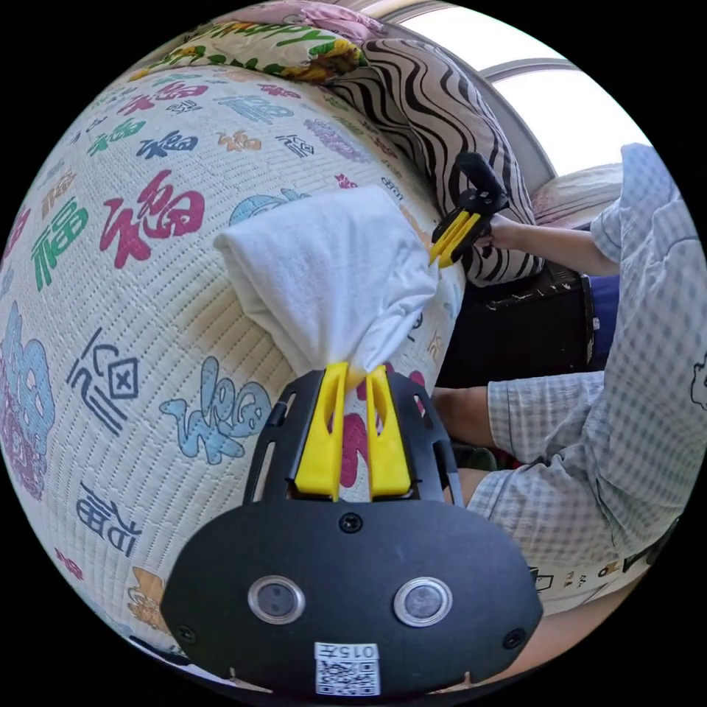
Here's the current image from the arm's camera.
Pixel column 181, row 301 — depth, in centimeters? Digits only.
13.6
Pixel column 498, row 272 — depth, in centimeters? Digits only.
52.1
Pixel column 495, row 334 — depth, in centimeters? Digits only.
63.2
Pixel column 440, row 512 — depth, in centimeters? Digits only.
4.7
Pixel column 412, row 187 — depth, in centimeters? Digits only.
46.4
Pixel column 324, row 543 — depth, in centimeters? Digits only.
4.0
